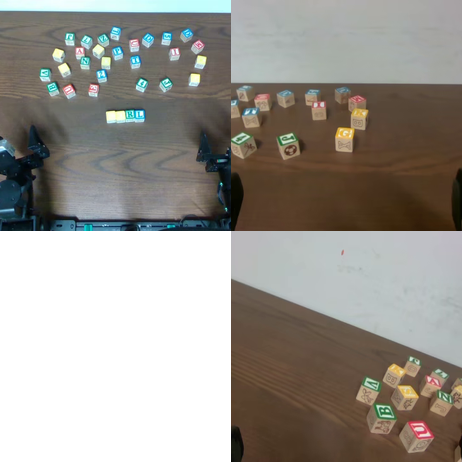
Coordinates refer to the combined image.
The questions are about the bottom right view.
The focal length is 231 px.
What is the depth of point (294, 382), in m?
0.366
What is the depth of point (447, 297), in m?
0.544
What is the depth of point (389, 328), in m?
0.614
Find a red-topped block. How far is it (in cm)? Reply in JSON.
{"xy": [417, 436], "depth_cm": 30.3}
